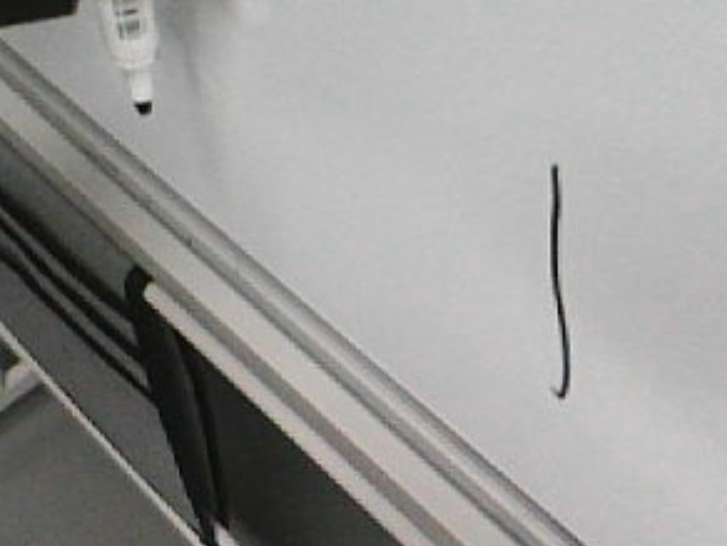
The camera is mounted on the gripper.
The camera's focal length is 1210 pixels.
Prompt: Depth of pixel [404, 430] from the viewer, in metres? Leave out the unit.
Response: 0.385

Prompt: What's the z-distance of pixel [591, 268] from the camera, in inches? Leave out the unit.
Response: 10.3

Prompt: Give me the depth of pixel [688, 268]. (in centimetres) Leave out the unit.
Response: 23.9

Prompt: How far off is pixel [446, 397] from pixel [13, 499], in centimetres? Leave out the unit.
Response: 107.8

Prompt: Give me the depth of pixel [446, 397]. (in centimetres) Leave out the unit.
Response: 35.5

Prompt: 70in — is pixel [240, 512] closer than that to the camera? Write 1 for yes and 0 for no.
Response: 1

